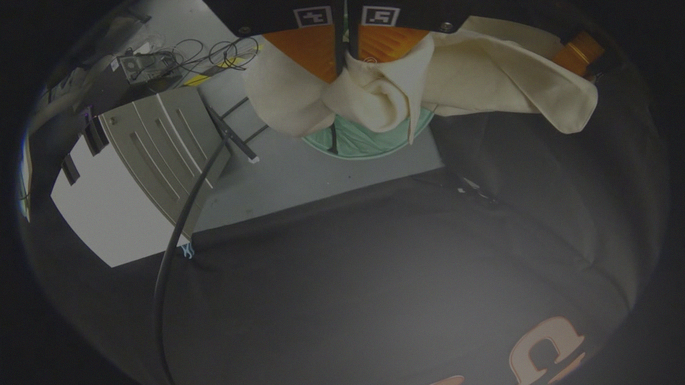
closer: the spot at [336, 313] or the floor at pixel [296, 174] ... The spot at [336, 313]
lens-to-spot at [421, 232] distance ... 78.4 cm
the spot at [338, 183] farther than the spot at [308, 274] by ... 40.9 cm
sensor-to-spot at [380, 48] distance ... 8.7 cm
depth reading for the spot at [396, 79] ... 10.9 cm
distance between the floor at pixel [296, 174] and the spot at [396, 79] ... 103.7 cm
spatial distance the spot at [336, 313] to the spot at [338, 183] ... 76.1 cm
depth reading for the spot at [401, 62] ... 10.5 cm
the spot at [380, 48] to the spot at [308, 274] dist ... 83.2 cm
